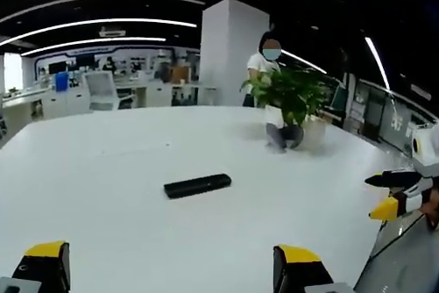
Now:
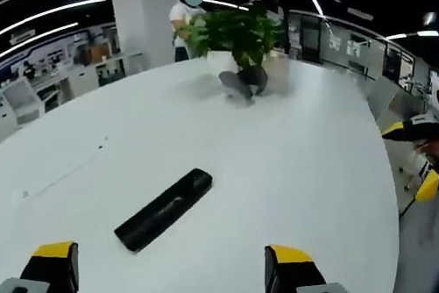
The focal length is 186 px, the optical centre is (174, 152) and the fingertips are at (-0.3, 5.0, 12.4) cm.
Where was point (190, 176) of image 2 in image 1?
[219, 176]
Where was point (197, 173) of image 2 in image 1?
[224, 176]
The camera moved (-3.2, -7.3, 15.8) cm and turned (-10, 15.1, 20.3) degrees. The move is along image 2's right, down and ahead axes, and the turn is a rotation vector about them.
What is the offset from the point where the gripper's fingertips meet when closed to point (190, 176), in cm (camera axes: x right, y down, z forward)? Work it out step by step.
Match in image 1: (219, 176)
Lens distortion: small
Without the rotation = (219, 176) rotated by (10, -15.1, -20.3) degrees = (170, 136)
Parallax in y = 136 - 176 = -40 px
Pixels from centre = 136 - 152 = -16 px
Depth = (focal length × move down - pixels from centre × move ahead) / parallax = (186 × (-7.3) - (-16) × 15.8) / (-40) = (-1357.8 - (-252.8)) / (-40) = -1105 / (-40) = 27.6 cm
Right of the camera = (x - centre x) × depth / focal length = (190 - 174) × 27.6 / 186 = 2.4 cm
Down from the camera = (y - centre y) × depth / focal length = (176 - 152) × 27.6 / 186 = 3.6 cm
From the fingertips = (right, down, depth) - fingertips = (2.4, 3.6, 27.6) - (-0.3, 5.0, 12.4) = (2.7, -1.4, 15.2) cm
Is that point where the fingertips would close? no
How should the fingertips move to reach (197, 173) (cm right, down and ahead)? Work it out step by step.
Match in image 1: (224, 176)
Lens distortion: small
Without the rotation = (224, 176) rotated by (10, -15.1, -20.3) degrees = (174, 134)
Parallax in y = 134 - 173 = -39 px
Pixels from centre = 134 - 152 = -18 px
Depth = (focal length × move down - pixels from centre × move ahead) / parallax = (186 × (-7.3) - (-18) × 15.8) / (-39) = (-1357.8 - (-284.4)) / (-39) = -1073.4 / (-39) = 27.5 cm
Right of the camera = (x - centre x) × depth / focal length = (197 - 174) × 27.5 / 186 = 3.4 cm
Down from the camera = (y - centre y) × depth / focal length = (173 - 152) × 27.5 / 186 = 3.1 cm
From the fingertips = (right, down, depth) - fingertips = (3.4, 3.1, 27.5) - (-0.3, 5.0, 12.4) = (3.7, -1.9, 15.1) cm
Is that point where the fingertips would close? no
